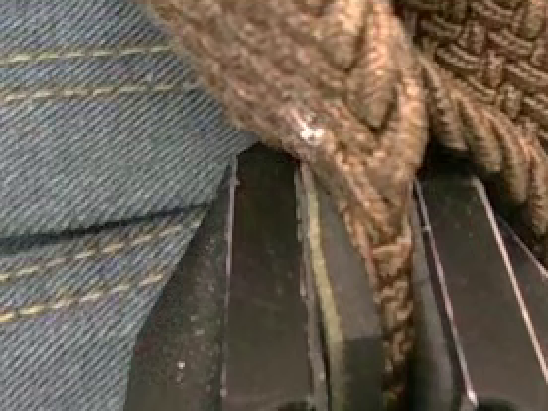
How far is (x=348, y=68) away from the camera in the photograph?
6.5 cm

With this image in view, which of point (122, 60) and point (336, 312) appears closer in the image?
point (336, 312)

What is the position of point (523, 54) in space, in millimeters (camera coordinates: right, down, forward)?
(28, -17, 85)

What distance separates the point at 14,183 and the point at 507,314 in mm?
66

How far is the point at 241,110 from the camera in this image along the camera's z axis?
7.4cm

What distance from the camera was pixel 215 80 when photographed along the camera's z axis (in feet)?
0.243

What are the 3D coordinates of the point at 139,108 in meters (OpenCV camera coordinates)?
(-0.018, -0.013, 0.103)

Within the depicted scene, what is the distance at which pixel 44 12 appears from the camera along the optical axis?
0.104 metres

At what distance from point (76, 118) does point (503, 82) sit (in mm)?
54

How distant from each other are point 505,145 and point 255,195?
25mm

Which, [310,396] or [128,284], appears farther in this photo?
[128,284]

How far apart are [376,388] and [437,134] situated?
0.075 feet

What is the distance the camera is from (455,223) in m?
0.068

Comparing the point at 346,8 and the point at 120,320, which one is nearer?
the point at 346,8

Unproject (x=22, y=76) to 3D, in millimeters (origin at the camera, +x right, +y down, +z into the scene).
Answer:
(-33, -17, 104)

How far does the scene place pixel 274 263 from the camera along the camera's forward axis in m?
0.065

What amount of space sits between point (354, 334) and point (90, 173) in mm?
52

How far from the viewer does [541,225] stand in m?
0.078

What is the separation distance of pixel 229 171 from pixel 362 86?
1.5cm

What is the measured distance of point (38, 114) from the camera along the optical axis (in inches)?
4.06

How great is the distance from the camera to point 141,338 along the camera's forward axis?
6.6cm
